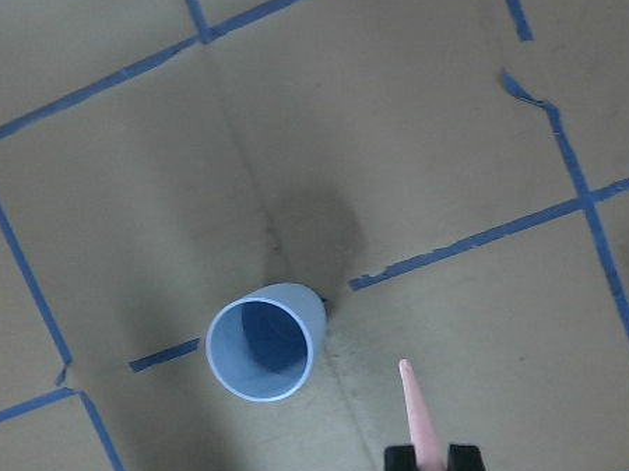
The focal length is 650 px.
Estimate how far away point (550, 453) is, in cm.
56.5
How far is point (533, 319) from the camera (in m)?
0.547
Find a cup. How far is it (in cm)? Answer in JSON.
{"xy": [266, 337], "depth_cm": 55.5}
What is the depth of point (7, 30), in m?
0.558
